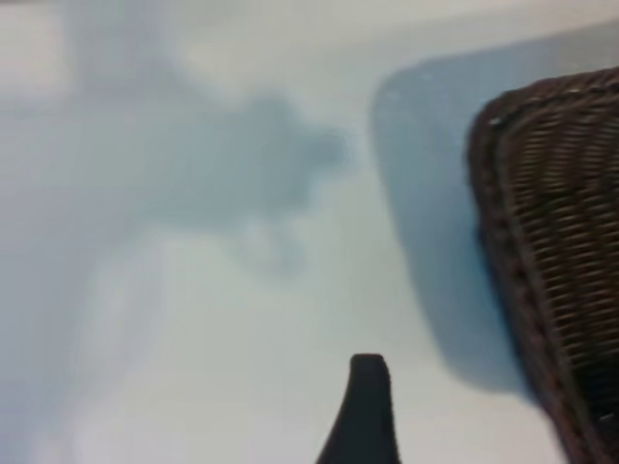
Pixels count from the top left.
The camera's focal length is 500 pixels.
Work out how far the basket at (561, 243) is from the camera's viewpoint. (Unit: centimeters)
30.9 centimeters
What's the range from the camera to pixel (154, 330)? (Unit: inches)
10.3 inches
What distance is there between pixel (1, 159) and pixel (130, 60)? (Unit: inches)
3.3 inches
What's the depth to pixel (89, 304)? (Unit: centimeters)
25.9 centimeters
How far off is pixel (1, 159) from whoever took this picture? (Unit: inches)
10.3 inches
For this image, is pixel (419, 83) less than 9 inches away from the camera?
No
